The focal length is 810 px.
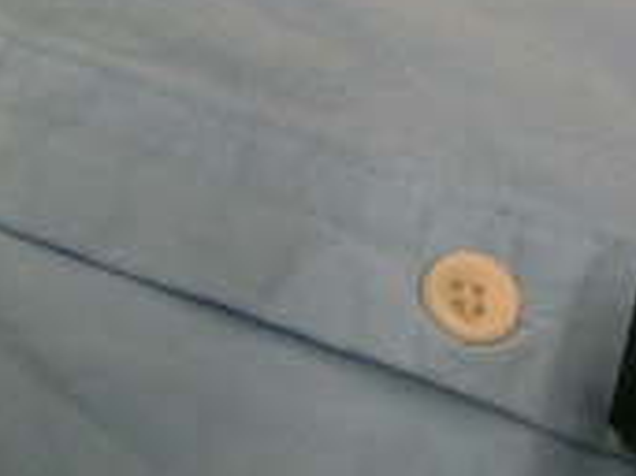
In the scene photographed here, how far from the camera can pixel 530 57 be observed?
0.426ft

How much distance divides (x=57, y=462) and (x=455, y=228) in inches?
2.34

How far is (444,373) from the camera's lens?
0.343ft

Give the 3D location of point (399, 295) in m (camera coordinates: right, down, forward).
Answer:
(0.010, 0.007, 0.107)

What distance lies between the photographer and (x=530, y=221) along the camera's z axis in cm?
11.6

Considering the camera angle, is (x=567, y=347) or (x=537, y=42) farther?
(x=537, y=42)

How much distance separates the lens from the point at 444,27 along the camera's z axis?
5.07 inches

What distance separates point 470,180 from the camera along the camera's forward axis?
11.8 cm

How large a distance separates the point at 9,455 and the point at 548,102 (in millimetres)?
90

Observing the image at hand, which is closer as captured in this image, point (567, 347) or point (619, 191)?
point (567, 347)

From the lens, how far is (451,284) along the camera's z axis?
109 mm

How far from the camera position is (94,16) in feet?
0.38

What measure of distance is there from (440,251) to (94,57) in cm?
5.5

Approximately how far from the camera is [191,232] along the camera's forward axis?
10.5 cm

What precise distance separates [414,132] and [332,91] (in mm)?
13

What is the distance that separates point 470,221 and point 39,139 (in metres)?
0.06

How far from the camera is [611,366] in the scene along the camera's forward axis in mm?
98

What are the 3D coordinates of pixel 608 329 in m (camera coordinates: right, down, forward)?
(0.032, 0.010, 0.100)

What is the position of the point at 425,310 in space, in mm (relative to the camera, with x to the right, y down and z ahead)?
(13, 9, 107)

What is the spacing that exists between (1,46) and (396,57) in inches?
2.29
